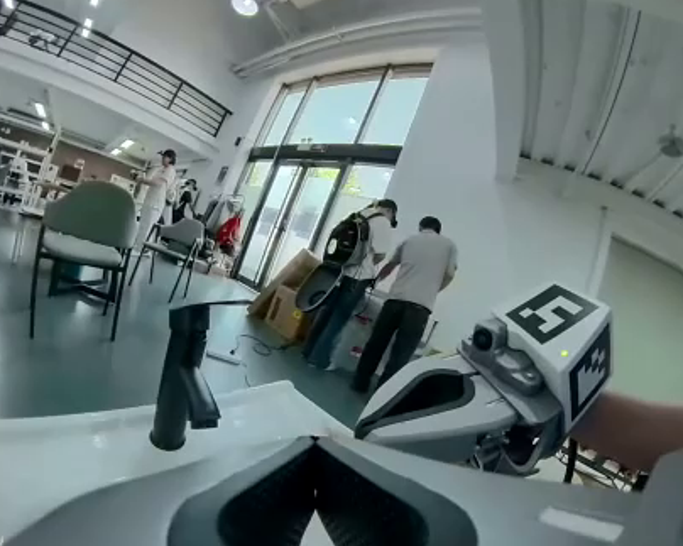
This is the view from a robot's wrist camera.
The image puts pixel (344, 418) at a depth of 1.38 meters.
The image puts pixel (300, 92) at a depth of 4.92 meters.
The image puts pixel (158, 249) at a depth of 1.97 meters.
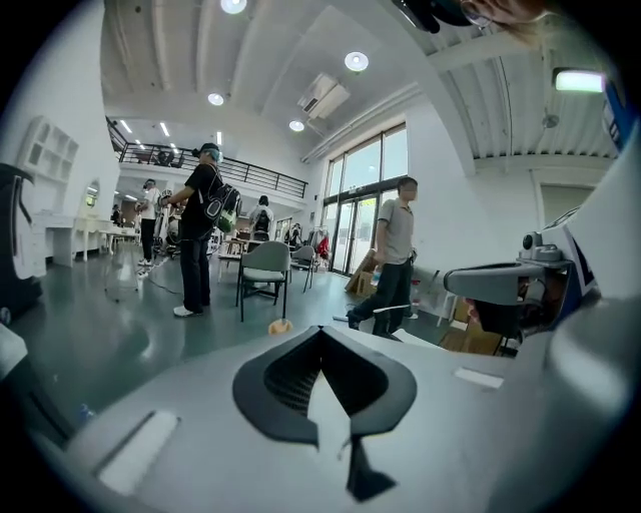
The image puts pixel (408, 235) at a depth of 1.33 meters.
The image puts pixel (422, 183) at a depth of 2.51 meters.
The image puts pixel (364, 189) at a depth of 4.12 meters.
